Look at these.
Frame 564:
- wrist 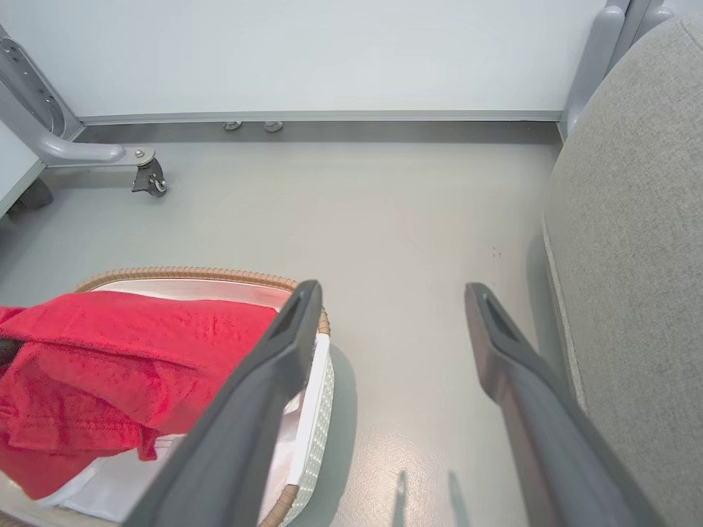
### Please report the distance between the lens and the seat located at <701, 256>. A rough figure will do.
7 inches

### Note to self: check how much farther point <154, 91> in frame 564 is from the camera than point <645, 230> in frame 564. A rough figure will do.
18 inches

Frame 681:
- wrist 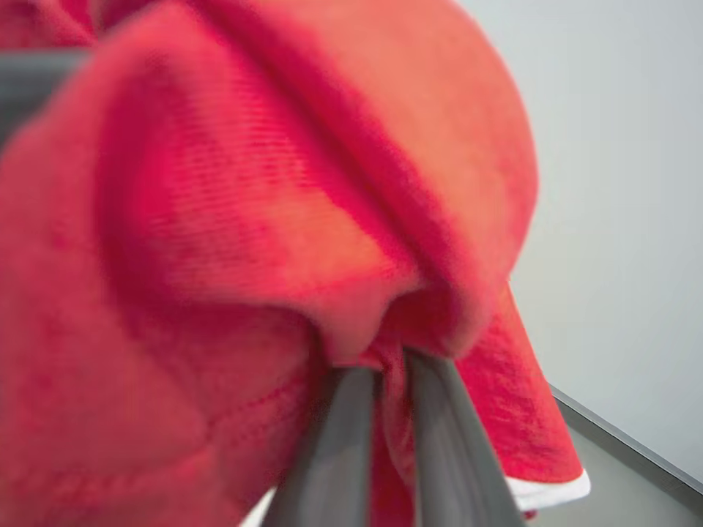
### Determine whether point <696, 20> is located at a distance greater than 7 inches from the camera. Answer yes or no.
yes

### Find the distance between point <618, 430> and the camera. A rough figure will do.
23 inches

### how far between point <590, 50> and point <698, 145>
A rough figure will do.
7 inches

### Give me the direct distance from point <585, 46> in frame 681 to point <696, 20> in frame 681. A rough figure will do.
5 inches

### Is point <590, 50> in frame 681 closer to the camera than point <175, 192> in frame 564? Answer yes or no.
yes

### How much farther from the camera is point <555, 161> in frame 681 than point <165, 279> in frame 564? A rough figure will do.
5 inches

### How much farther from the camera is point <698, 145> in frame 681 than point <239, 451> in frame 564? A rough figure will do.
13 inches

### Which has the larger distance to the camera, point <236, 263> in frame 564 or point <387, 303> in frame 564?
point <236, 263> in frame 564

